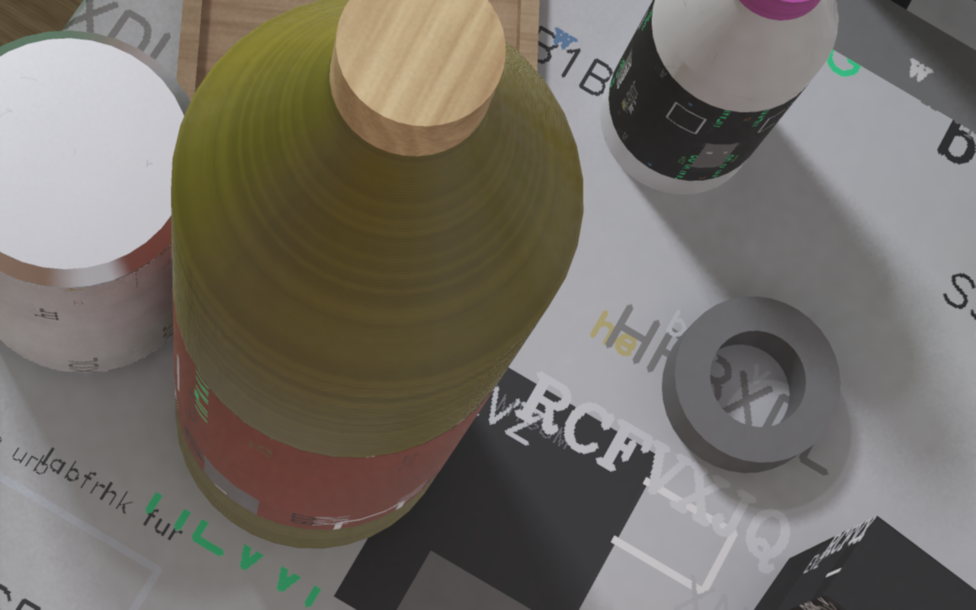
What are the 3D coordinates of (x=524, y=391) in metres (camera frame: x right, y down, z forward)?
(0.012, 0.028, 0.665)

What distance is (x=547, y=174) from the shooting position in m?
0.414

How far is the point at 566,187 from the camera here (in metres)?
0.426

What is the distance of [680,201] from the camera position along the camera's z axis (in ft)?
2.265

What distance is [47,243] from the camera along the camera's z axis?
21.37 inches

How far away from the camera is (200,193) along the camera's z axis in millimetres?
414

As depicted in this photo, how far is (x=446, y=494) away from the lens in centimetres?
65.3

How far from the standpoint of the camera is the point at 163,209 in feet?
1.804

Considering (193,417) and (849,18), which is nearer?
(193,417)

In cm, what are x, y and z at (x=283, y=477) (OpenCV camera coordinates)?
(-5.4, 4.5, 53.3)

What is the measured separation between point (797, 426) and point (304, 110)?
1.028 ft

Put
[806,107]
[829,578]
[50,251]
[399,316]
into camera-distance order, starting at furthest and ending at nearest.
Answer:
[806,107] > [829,578] > [50,251] > [399,316]

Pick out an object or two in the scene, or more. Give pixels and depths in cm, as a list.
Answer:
- can [85,200]: 54.7 cm

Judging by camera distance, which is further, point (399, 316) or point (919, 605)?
point (919, 605)

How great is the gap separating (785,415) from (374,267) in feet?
1.010

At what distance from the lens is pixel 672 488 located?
2.178ft

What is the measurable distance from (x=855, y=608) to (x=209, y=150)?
0.252 m

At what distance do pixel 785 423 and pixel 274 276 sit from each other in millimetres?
290
